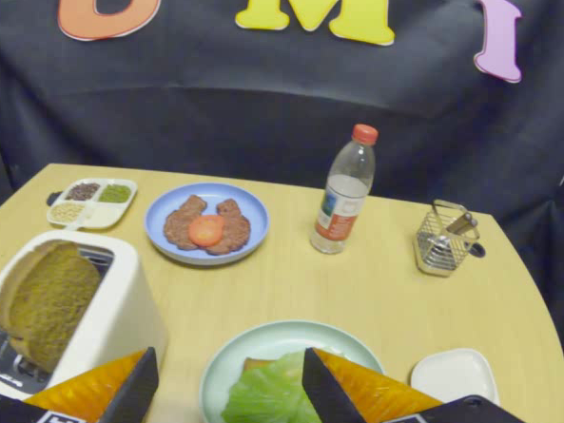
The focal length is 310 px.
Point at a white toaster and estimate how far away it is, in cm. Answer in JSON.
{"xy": [121, 327], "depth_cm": 19.9}
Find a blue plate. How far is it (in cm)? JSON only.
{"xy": [214, 191], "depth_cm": 58.7}
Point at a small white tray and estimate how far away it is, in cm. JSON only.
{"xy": [100, 215], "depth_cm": 50.7}
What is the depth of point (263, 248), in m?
0.497
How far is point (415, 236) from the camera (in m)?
0.536
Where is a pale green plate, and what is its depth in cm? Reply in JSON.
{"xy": [273, 338], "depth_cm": 33.8}
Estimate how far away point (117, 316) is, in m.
0.194
